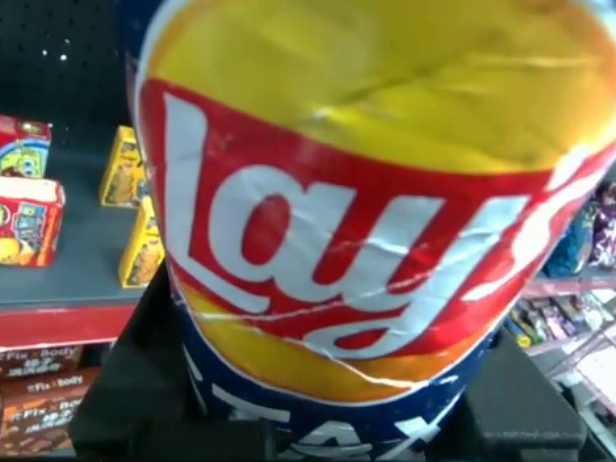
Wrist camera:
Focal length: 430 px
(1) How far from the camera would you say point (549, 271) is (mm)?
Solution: Somewhere near 1122 millimetres.
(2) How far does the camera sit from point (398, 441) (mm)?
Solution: Depth: 76 millimetres.
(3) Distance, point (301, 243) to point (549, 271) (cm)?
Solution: approx 122.4 centimetres
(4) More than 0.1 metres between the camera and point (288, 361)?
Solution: No.
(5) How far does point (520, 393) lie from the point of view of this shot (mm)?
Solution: I'd say 82 millimetres.
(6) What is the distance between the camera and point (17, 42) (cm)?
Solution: Roughly 47.5 centimetres.
